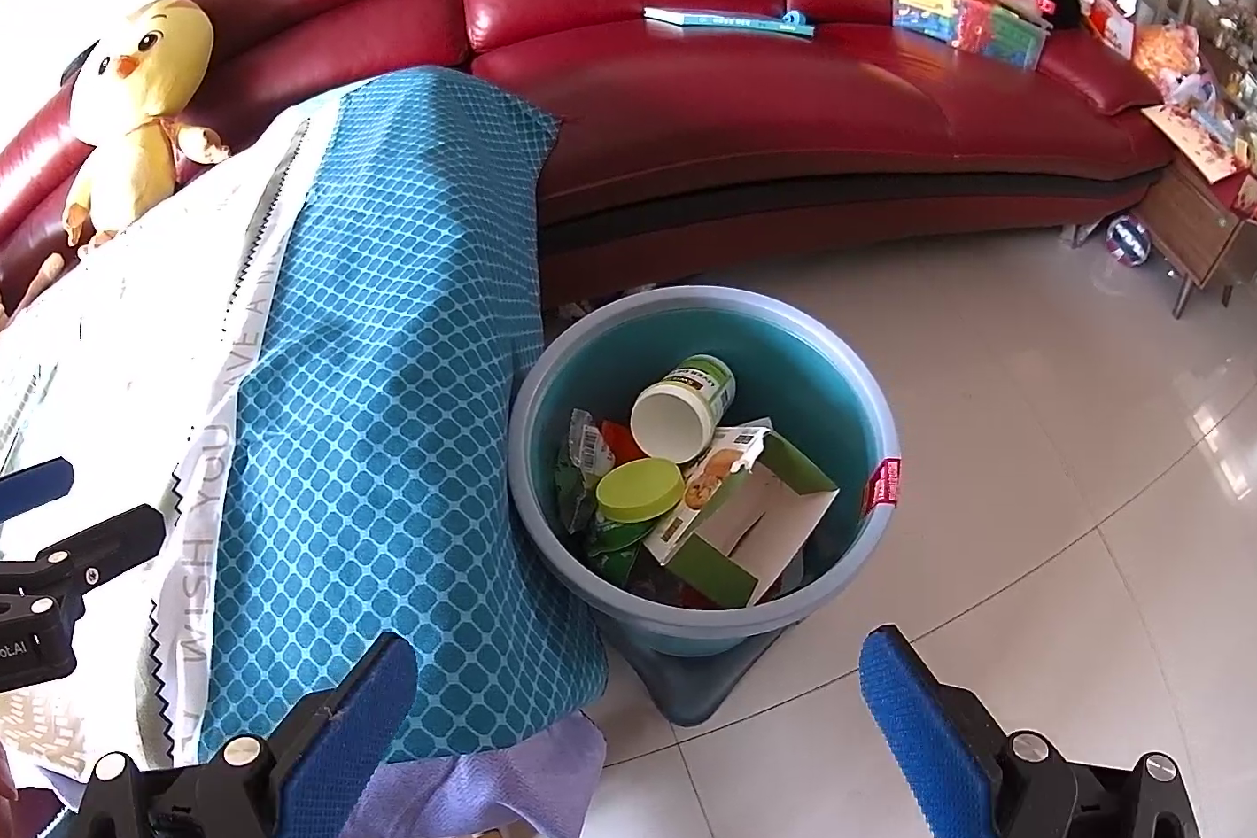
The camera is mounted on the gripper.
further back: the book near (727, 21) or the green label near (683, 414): book
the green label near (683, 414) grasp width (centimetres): 5.1
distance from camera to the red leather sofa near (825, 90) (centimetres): 62.0
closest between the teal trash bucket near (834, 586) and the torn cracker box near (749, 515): teal trash bucket
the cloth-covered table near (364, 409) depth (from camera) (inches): 9.4
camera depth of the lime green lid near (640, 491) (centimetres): 33.4
